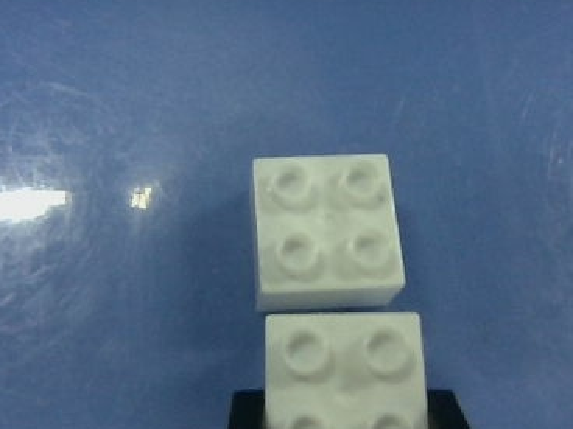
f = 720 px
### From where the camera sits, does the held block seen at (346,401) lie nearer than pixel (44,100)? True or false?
True

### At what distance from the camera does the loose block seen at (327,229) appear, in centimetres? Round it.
16 centimetres, roughly.

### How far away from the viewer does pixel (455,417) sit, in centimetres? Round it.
14 centimetres, roughly.

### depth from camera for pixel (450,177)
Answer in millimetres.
Estimated at 191 millimetres.

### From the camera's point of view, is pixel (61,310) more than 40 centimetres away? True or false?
False

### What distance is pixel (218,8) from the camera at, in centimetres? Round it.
The depth is 20 centimetres.

